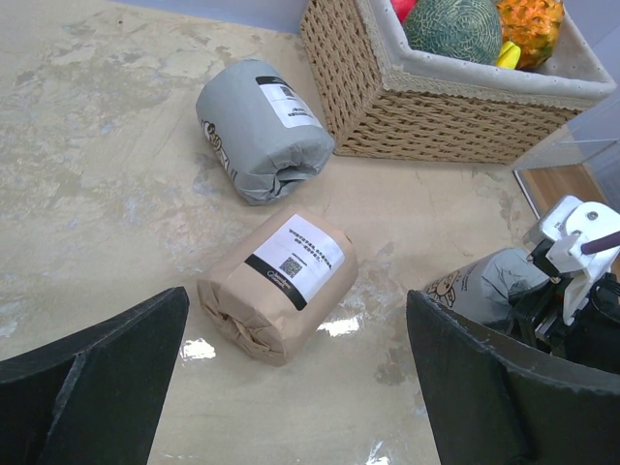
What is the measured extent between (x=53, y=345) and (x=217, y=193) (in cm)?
35.0

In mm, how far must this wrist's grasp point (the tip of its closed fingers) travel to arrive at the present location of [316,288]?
162

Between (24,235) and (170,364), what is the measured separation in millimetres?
301

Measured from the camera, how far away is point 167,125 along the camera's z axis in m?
0.439

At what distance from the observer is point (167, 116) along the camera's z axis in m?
0.444

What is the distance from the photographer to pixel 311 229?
32.9 cm

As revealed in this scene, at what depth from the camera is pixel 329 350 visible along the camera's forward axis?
39.9cm

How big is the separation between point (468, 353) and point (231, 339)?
31.0 centimetres

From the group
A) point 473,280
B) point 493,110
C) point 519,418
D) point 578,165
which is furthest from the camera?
point 578,165

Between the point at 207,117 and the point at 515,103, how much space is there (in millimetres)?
381

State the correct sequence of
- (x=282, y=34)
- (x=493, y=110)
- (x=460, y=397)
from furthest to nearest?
(x=282, y=34), (x=493, y=110), (x=460, y=397)

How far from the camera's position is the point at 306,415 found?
36.4 centimetres

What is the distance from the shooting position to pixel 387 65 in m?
0.386

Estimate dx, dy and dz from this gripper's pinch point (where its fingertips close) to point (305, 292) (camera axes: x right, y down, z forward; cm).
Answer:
(0.0, 2.0, 15.3)

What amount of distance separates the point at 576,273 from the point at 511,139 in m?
0.391

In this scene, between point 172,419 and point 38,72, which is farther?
point 38,72

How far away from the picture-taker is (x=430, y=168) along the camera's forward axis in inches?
22.67

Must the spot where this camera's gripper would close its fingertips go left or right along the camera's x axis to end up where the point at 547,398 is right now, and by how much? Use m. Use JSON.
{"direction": "right", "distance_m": 0.046}

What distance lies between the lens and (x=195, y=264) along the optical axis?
38.5 cm

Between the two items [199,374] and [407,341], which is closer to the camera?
[199,374]

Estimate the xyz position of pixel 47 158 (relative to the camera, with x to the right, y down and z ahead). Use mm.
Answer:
(-269, -77, 374)

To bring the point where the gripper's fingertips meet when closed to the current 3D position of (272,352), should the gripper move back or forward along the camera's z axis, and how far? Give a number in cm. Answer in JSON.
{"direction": "forward", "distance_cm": 15.3}

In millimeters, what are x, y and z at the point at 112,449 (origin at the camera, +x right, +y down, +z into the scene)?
(-51, 53, 93)

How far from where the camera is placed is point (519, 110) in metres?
0.498

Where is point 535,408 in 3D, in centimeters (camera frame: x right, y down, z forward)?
(3.7, 2.9, 6.4)

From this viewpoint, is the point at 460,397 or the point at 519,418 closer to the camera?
the point at 519,418

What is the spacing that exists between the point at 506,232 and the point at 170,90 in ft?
1.696
